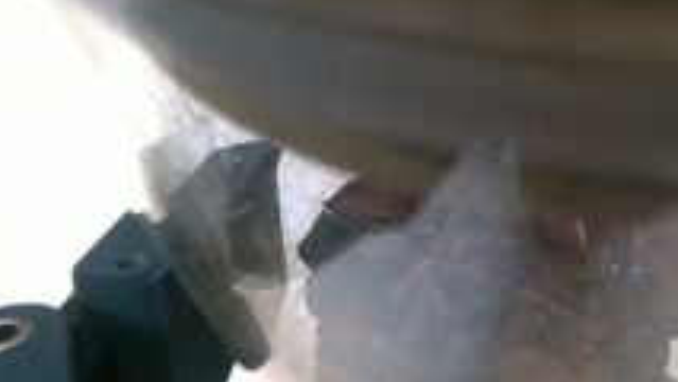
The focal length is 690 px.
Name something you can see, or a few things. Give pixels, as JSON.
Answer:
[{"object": "clear jar", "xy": [494, 377]}]

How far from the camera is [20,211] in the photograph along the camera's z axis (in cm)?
20.0

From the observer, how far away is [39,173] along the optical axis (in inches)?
8.12

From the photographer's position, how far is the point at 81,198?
0.199 m

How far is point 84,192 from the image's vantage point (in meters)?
0.200
